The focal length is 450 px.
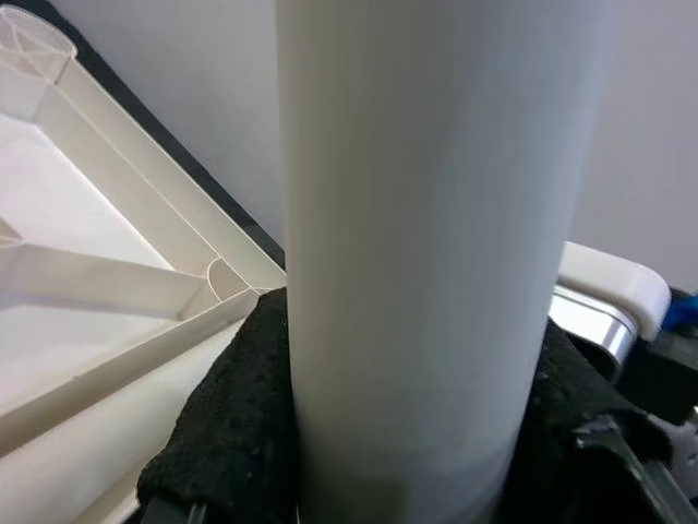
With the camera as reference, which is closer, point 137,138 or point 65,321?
point 65,321

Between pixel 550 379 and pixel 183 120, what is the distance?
20.87 inches

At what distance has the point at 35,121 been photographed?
0.314m

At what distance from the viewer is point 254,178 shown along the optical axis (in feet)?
1.695

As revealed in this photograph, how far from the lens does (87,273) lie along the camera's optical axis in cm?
21.6

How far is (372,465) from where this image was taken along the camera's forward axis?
5.7 centimetres

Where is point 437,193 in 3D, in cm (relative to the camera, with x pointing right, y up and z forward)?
(1.0, 0.8, 5.3)

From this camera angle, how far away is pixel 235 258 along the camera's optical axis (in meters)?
0.335

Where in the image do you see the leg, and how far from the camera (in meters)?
(424,250), 0.054 meters

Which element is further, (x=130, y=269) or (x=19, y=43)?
(x=19, y=43)

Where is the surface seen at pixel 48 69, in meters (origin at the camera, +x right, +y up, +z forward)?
(-0.229, 0.144, 0.333)

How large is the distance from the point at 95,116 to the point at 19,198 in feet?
0.390

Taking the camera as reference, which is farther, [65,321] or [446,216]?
[65,321]

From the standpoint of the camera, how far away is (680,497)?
55 millimetres

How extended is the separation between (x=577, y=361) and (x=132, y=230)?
0.306 m

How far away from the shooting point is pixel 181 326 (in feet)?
0.814

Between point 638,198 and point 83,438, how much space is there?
19.27 inches

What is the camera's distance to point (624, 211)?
1.475 feet
